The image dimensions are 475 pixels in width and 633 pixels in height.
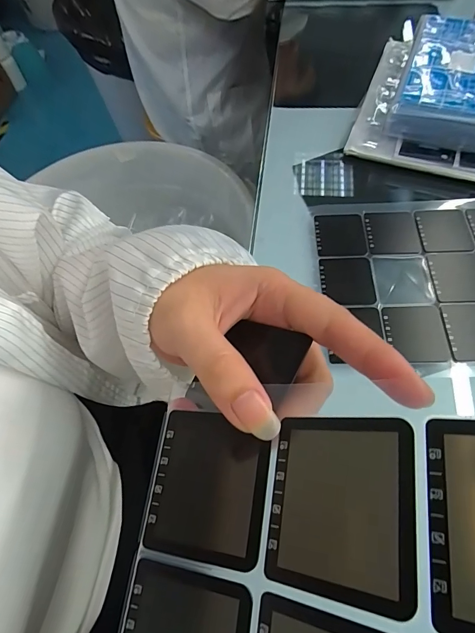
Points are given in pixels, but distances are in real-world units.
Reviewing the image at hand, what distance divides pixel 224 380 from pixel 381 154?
389 millimetres

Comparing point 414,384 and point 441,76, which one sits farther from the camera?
point 441,76

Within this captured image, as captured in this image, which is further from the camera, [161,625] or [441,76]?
[441,76]

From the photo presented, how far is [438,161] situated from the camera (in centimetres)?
41.6

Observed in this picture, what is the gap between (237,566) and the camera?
124 mm

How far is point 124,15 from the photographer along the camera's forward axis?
799 mm

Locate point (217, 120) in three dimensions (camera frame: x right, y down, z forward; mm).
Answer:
(-43, -441, 886)

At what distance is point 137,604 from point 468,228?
414 millimetres

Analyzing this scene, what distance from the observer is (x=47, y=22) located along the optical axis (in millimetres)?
2124

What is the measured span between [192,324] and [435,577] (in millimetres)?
117

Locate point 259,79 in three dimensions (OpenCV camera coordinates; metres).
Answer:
(0.056, -0.572, 0.948)

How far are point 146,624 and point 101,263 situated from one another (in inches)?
6.17

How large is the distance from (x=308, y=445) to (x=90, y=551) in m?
0.28

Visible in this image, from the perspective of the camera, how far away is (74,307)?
0.836ft

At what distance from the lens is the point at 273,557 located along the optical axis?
0.12 metres

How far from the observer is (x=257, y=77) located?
938 millimetres

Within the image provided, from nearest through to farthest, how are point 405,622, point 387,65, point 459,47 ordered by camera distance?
point 405,622 → point 459,47 → point 387,65

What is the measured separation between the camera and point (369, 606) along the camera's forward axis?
0.317 ft

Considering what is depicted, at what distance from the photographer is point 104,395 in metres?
0.32

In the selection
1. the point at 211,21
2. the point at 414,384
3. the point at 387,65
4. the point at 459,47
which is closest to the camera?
the point at 414,384

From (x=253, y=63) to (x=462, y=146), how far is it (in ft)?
2.21

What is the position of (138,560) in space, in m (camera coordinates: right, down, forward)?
(-0.039, 0.098, 0.139)

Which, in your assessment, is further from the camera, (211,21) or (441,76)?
(211,21)
